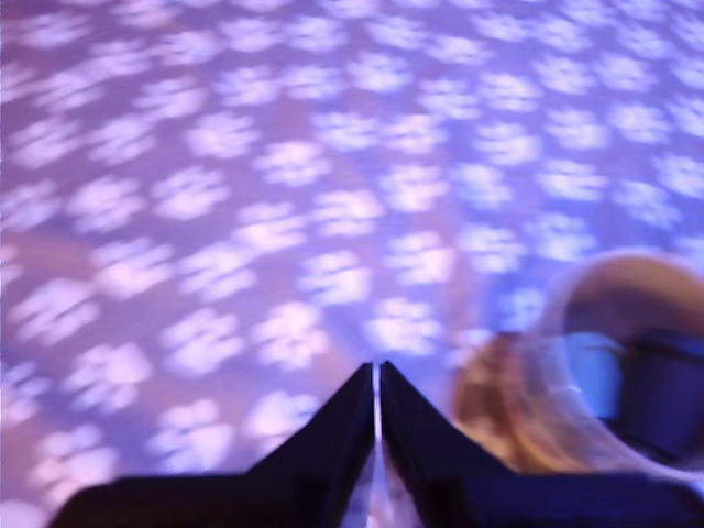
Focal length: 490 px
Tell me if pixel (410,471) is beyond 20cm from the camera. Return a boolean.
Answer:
false
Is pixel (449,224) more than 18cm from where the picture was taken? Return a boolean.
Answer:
true
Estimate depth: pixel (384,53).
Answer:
33.3cm
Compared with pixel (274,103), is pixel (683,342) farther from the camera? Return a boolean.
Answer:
false
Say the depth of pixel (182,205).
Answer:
27.5cm
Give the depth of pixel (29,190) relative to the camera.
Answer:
27.1cm
